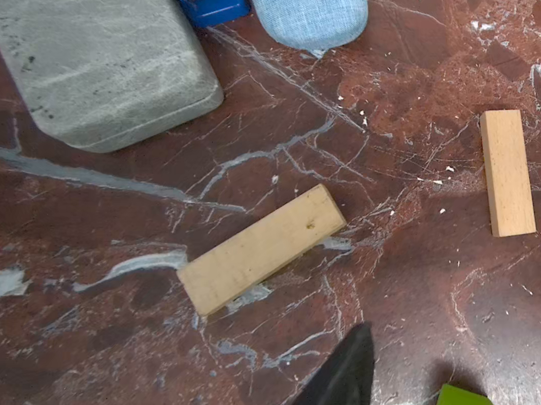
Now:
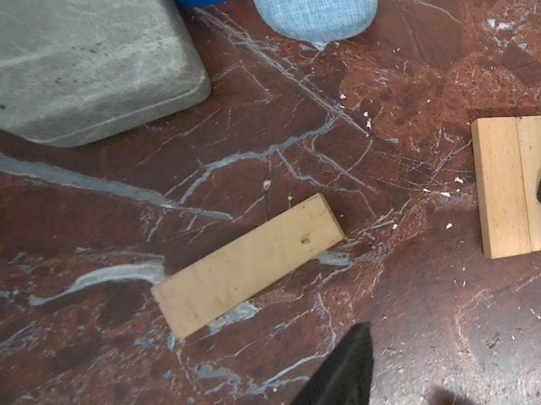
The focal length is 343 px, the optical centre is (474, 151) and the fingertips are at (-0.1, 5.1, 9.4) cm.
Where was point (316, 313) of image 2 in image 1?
[322, 293]
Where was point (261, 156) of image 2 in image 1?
[269, 154]
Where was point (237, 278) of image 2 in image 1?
[251, 261]
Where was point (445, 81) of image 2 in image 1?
[433, 80]
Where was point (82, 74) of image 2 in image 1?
[115, 86]
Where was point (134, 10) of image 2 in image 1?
[156, 30]
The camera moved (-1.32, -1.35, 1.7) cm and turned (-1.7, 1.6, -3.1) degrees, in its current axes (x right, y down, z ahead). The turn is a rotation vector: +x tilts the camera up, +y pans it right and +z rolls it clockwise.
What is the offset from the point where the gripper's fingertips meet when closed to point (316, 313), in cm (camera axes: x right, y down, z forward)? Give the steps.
Match in image 1: (322, 293)
Lens distortion: small
Without the rotation = (322, 293) rotated by (1.7, -1.6, 3.1) degrees = (305, 274)
Shift in y = 274 - 313 = -39 px
Pixels from centre = 274 - 151 = 123 px
Depth = (focal length * move down - pixels from centre * move ahead) / shift = (343 * (-1.35) - 123 * 1.7) / (-39) = (-463.05 - 209.1) / (-39) = -672.15 / (-39) = 17.2 cm
Right of the camera ≈ -8.0 cm
Down from the camera ≈ 7.6 cm
Offset = (right, down, depth) - fingertips = (-8.0, 7.6, 17.2) - (-0.1, 5.1, 9.4) = (-7.9, 2.5, 7.8) cm
If I closed now, would that point be between the fingertips? no
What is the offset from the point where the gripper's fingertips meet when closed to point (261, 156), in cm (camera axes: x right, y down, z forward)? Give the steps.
Match in image 1: (269, 154)
Lens distortion: small
Without the rotation = (269, 154) rotated by (1.7, -1.6, 3.1) degrees = (256, 132)
Shift in y = 132 - 156 = -24 px
Pixels from centre = 132 - 151 = -19 px
Depth = (focal length * move down - pixels from centre * move ahead) / shift = (343 * (-1.35) - (-19) * 1.7) / (-24) = (-463.05 - (-32.3)) / (-24) = -430.75 / (-24) = 17.9 cm
Right of the camera = (x - centre x) * depth / focal length = (261 - 474) * 17.9 / 343 = -11.1 cm
Down from the camera = (y - centre y) * depth / focal length = (156 - 151) * 17.9 / 343 = 0.3 cm
Offset = (right, down, depth) - fingertips = (-11.1, 0.3, 17.9) - (-0.1, 5.1, 9.4) = (-11.0, -4.8, 8.5) cm
If I closed now, would that point be between the fingertips? no
